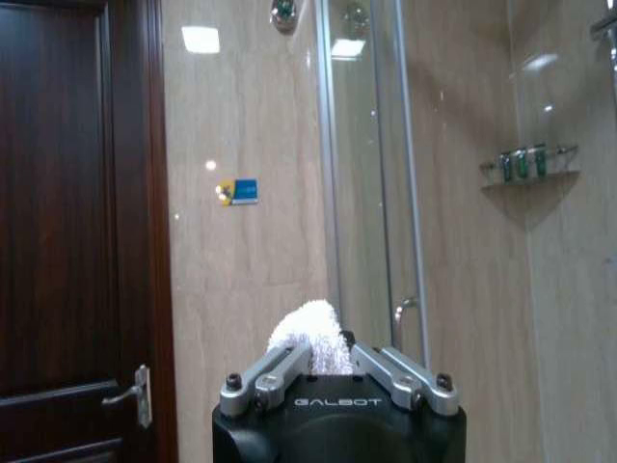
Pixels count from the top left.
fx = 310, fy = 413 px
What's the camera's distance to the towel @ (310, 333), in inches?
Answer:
roughly 7.2 in
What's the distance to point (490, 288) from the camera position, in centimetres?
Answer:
roughly 125.2 cm
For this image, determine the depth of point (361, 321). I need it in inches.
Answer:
roughly 42.7 in
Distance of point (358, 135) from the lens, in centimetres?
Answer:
roughly 114.1 cm
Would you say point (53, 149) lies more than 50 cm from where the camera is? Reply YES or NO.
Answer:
YES
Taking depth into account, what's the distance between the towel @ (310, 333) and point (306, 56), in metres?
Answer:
roughly 1.078 m
